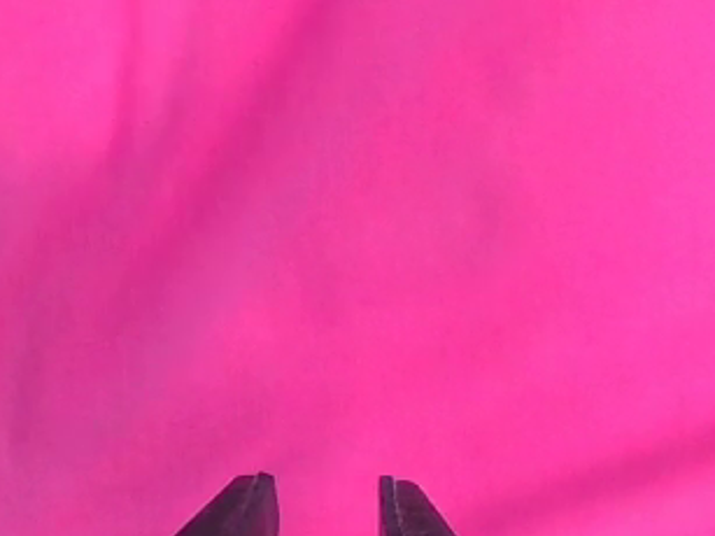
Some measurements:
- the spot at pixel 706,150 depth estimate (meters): 0.181
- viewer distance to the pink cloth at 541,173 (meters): 0.181
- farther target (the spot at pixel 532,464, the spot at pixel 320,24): spot at pixel 532,464
